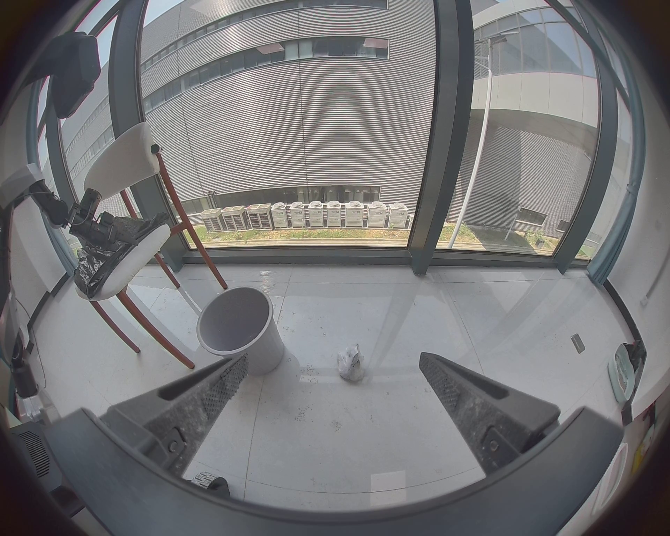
Depth-wise, of pixel 318,420 and pixel 253,108, the nearer is pixel 318,420.
The scene depth at pixel 308,348 is 62.3 cm.
A straight line from pixel 408,334 to pixel 253,108 would be 111.8 cm long.
The distance from the camera to pixel 321,433 comes out to 40.7 cm.
